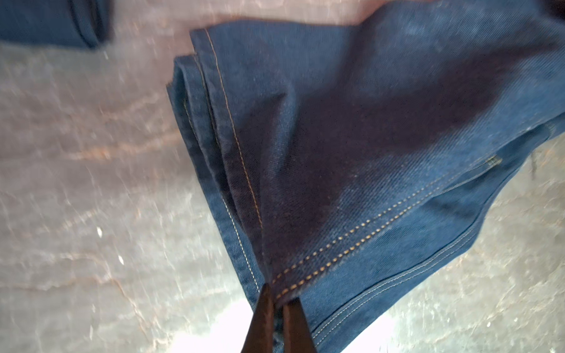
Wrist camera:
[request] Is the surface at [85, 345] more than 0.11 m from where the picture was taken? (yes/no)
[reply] yes
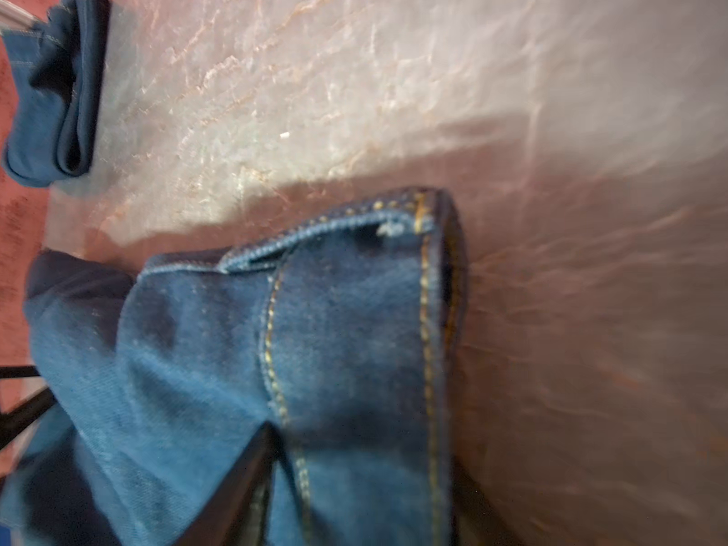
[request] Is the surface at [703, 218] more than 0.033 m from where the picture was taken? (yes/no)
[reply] yes
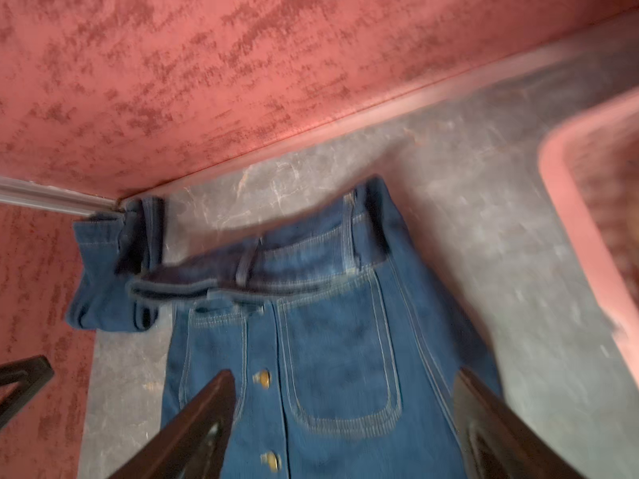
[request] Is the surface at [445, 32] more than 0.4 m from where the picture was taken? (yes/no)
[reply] no
